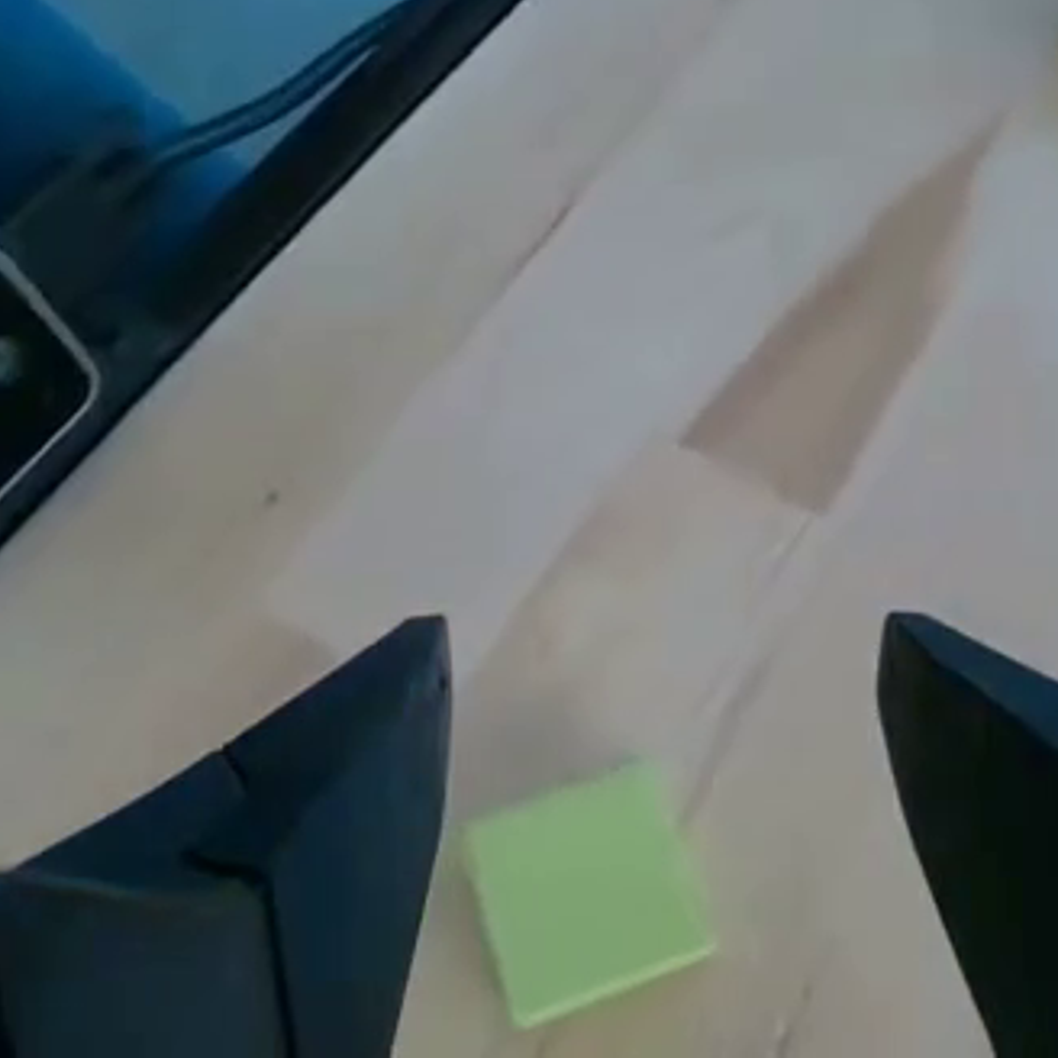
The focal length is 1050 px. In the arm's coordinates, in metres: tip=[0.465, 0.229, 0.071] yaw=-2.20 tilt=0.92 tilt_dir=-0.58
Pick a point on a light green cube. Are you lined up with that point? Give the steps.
Light green cube: pixel (585, 888)
Spot straight below the gripper: (671, 819)
Offset right in the image ≈ -0.014 m
Offset up in the image ≈ -0.010 m
Image right, in the arm's axes = (cos(yaw), sin(yaw)) = (cos(-2.20), sin(-2.20)) = (-0.589, -0.808)
Image up, in the arm's axes = (-sin(yaw), cos(yaw)) = (0.808, -0.589)
Move = offset right × image right + offset up × image up = -0.014 × (-0.589, -0.808) + (-0.010) × (0.808, -0.589) = (0.000, 0.017) m
Target = tip + move = (0.465, 0.229) + (0.000, 0.017) = (0.465, 0.246) m
Distance to move = √(0.000² + 0.017²) = 0.017 m
Lined up (within 0.02 m)? 0.017 < 0.02, so yes
